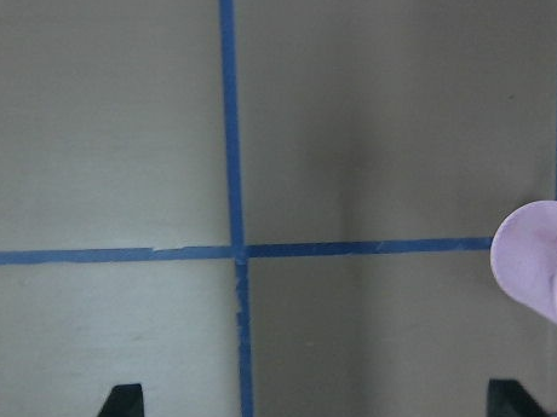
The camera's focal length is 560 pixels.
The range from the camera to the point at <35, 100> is 0.39m.
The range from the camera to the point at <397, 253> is 0.42m.
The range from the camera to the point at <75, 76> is 0.39m.
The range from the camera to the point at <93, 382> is 0.42m.
